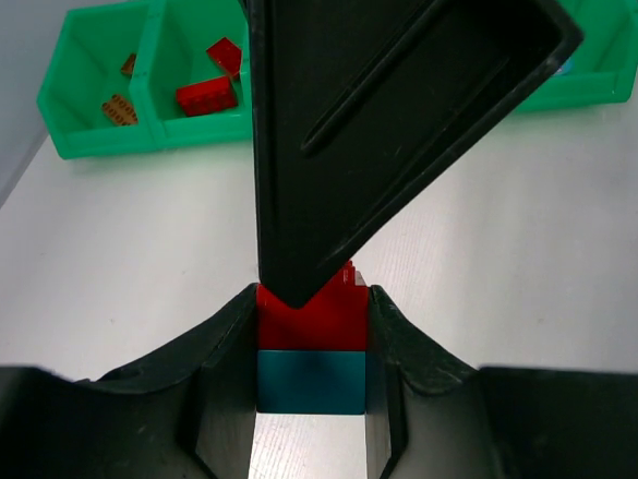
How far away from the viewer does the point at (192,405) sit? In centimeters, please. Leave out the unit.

7.1

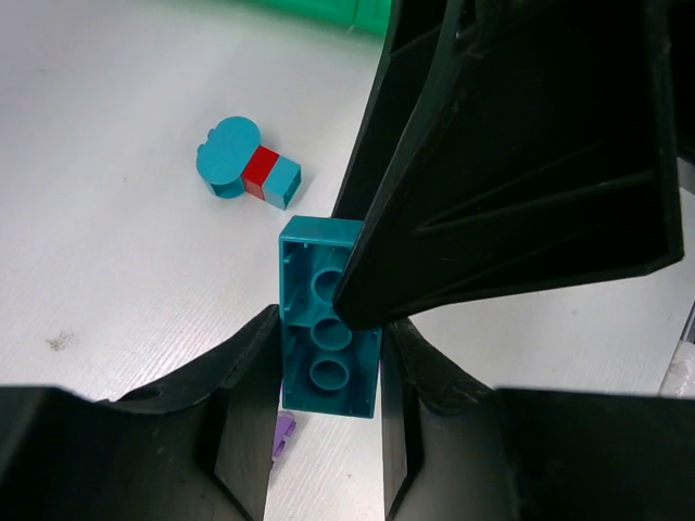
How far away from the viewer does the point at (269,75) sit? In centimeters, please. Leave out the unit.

38.9

